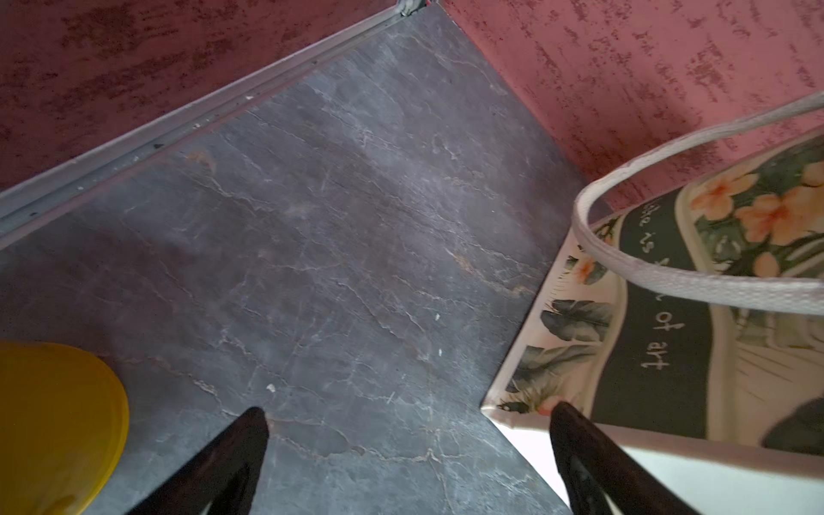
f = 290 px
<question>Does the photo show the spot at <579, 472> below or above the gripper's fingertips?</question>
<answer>Below.</answer>
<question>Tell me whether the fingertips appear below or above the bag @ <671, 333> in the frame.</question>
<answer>Below.</answer>
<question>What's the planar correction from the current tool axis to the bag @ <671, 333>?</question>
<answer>18.8 cm to the right; 5.3 cm down.</answer>
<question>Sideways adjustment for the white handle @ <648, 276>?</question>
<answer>14.7 cm to the right.</answer>
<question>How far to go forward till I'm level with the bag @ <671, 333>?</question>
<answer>About 9.9 cm.</answer>
